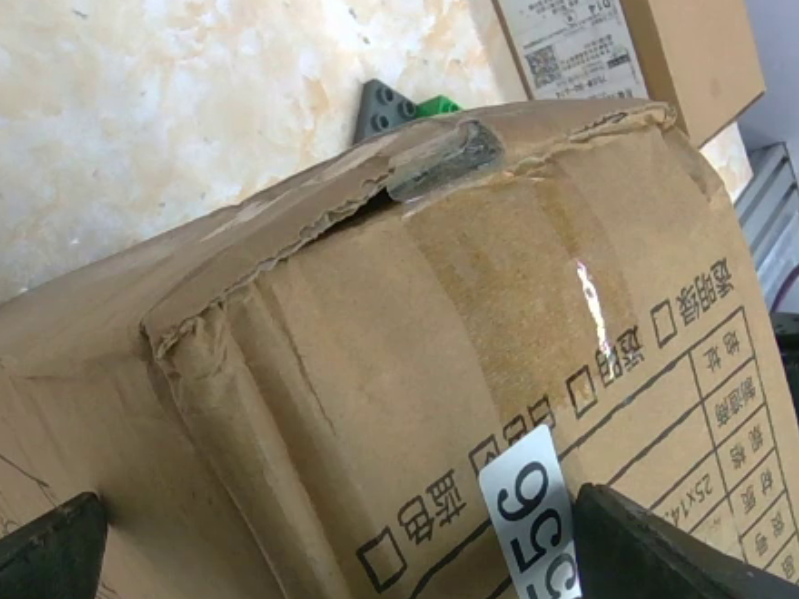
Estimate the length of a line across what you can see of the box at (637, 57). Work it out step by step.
Real span ≈ 15.9 cm
Opposite edges: (516, 57), (756, 57)
Apparent span = 756 - 516 = 240 px
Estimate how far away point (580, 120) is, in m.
0.158
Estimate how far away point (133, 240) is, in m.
0.348
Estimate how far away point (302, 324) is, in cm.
11.3
